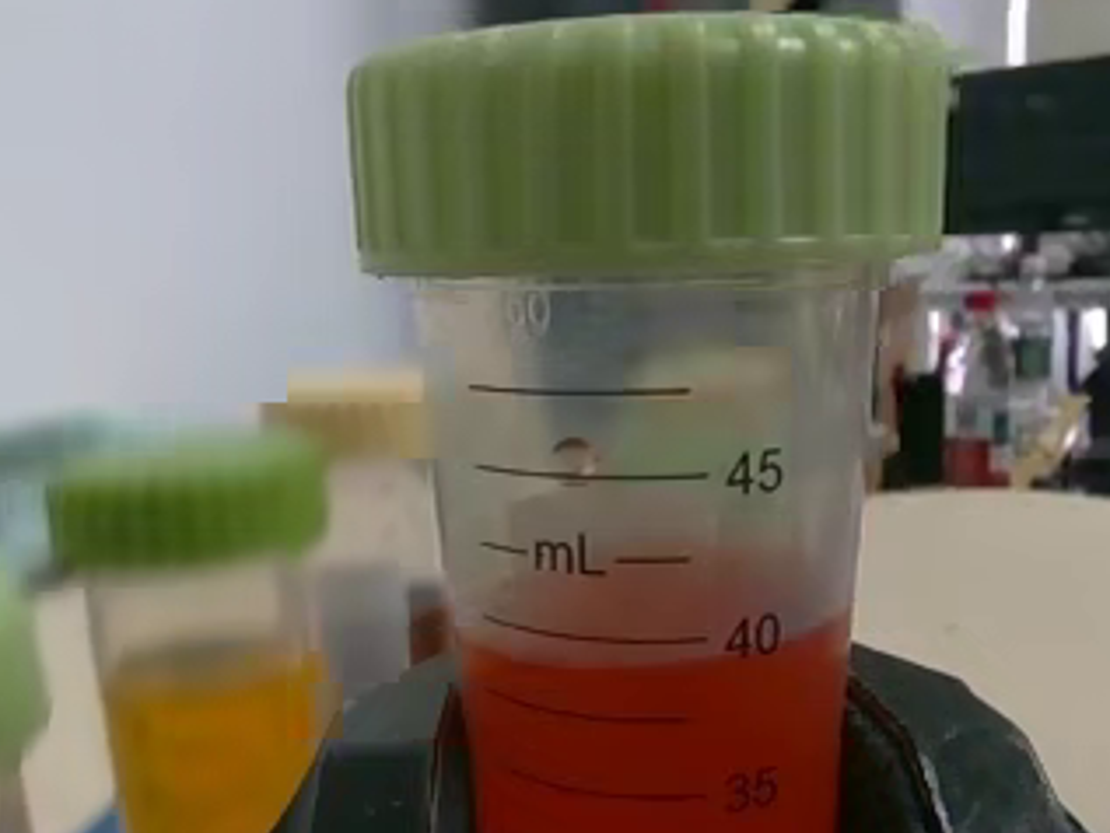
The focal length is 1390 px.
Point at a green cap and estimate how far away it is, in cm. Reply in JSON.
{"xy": [733, 141], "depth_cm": 6.6}
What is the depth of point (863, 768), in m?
0.081
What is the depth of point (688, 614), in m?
0.075
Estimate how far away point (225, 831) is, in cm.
16.9
